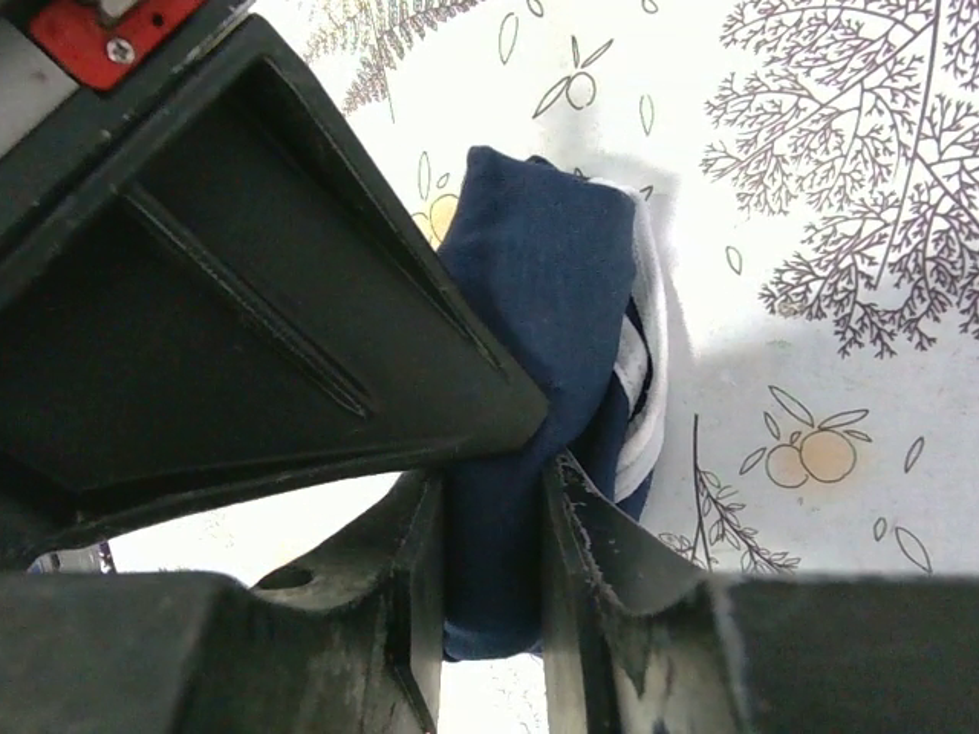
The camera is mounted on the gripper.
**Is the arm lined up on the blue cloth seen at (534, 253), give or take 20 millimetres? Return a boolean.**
false

